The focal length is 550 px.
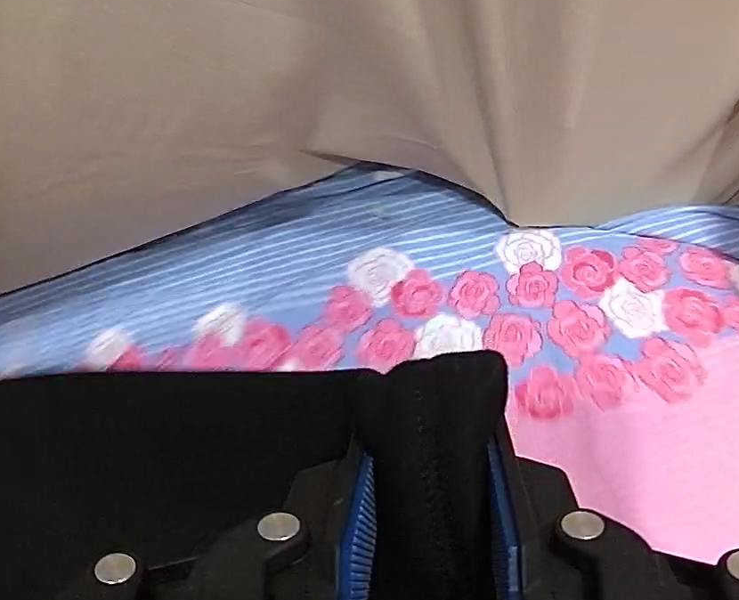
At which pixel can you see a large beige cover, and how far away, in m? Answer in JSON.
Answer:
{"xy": [256, 14], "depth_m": 0.213}

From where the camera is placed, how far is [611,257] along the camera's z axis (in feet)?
1.056

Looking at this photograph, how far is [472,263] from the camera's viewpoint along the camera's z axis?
1.112ft

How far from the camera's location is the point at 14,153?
0.759 feet

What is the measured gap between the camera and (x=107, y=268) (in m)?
0.393

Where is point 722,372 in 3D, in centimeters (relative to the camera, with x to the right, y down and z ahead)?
(20.0, 4.3, 26.5)

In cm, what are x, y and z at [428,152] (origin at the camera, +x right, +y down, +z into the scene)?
(3.3, -8.4, 30.3)

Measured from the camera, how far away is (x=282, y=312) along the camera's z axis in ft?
1.123

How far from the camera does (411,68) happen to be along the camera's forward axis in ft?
0.815

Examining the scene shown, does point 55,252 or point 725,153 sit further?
point 55,252

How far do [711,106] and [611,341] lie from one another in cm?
14.7

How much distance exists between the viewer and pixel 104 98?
22.4cm

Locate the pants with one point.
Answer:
(34, 459)

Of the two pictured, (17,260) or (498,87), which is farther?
(17,260)

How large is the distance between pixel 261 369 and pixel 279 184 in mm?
111

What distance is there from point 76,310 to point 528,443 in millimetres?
332

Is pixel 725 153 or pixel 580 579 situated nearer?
pixel 580 579

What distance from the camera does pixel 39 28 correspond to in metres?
0.184

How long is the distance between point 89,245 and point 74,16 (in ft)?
0.598

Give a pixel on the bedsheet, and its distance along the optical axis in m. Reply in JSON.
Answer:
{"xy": [702, 486], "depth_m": 0.233}
